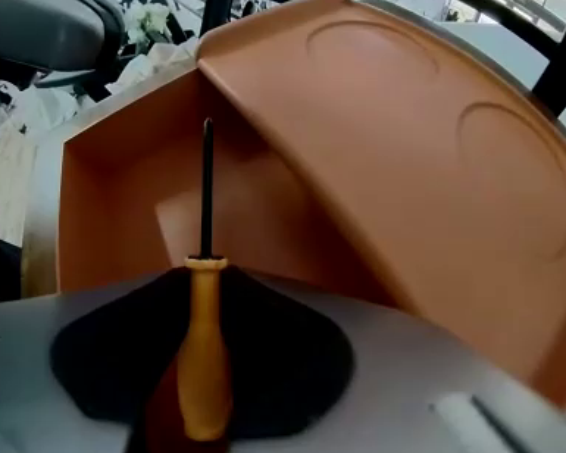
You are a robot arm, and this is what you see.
Does this frame include the screwdriver? Answer yes or no.
yes
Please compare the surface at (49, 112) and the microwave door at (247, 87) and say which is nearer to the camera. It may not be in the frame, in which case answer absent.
absent
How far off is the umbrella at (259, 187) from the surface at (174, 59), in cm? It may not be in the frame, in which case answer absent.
absent
